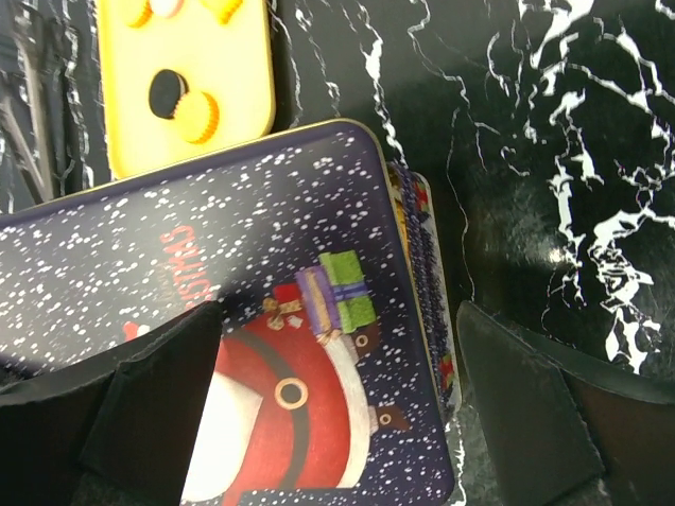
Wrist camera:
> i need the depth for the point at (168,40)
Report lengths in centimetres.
41.2
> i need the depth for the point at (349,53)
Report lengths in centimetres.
31.6
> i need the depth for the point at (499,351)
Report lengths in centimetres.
10.9
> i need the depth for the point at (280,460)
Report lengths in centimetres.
16.5
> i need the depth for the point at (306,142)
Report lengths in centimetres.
14.3
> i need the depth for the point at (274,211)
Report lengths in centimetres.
14.7
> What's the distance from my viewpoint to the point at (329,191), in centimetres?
14.5
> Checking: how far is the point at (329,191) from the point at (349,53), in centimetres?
21.5
